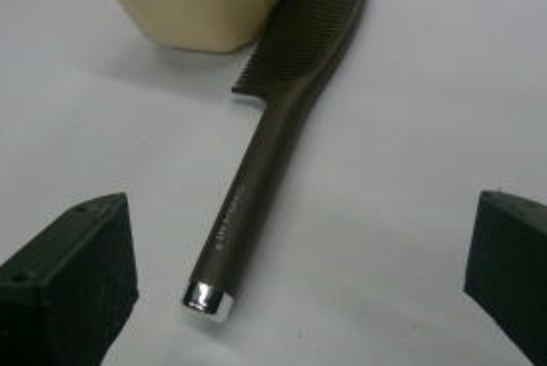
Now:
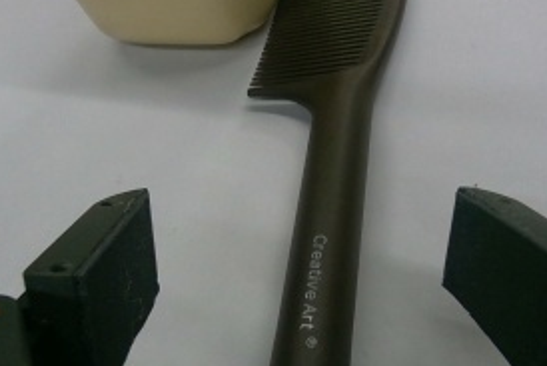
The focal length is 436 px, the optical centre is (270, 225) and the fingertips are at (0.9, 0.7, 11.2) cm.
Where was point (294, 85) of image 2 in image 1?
[260, 87]
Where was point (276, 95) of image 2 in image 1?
[250, 93]
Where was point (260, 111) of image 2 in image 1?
[241, 103]
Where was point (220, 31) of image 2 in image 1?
[221, 42]
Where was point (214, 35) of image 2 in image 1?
[217, 44]
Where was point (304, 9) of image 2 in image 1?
[281, 29]
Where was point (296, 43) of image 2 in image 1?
[270, 55]
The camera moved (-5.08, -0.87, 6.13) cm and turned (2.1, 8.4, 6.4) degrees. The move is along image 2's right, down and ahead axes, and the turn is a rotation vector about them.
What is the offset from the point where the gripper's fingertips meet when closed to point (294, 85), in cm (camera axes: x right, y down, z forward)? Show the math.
Match in image 1: (260, 87)
Lens distortion: small
With the camera's turn undone = (260, 87) rotated by (-2.1, -8.4, -6.4) degrees = (181, 108)
Parallax in x = 181 - 294 = -113 px
Pixels from centre = 181 - 270 = -89 px
Depth = (focal length * move right - pixels from centre * move ahead) / parallax = (436 * (-5.08) - (-89) * 6.13) / (-113) = (-2214.88 - (-545.57)) / (-113) = -1669.31 / (-113) = 14.8 cm
Right of the camera = (x - centre x) * depth / focal length = (294 - 270) * 14.8 / 436 = 0.8 cm
Down from the camera = (y - centre y) * depth / focal length = (85 - 225) * 14.8 / 436 = -4.8 cm
Offset = (right, down, depth) - fingertips = (0.8, -4.8, 14.8) - (0.9, 0.7, 11.2) = (-0.1, -5.5, 3.6) cm
Would closing now pinch that exact spot? no
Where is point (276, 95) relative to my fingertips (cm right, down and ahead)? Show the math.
Match in image 1: (250, 93)
Lens distortion: small
With the camera's turn undone = (250, 93) rotated by (-2.1, -8.4, -6.4) degrees = (172, 114)
Parallax in x = 172 - 276 = -104 px
Pixels from centre = 172 - 270 = -98 px
Depth = (focal length * move right - pixels from centre * move ahead) / parallax = (436 * (-5.08) - (-98) * 6.13) / (-104) = (-2214.88 - (-600.74)) / (-104) = -1614.14 / (-104) = 15.5 cm
Right of the camera = (x - centre x) * depth / focal length = (276 - 270) * 15.5 / 436 = 0.2 cm
Down from the camera = (y - centre y) * depth / focal length = (95 - 225) * 15.5 / 436 = -4.6 cm
Offset = (right, down, depth) - fingertips = (0.2, -4.6, 15.5) - (0.9, 0.7, 11.2) = (-0.7, -5.3, 4.3) cm
Would closing now pinch that exact spot? no
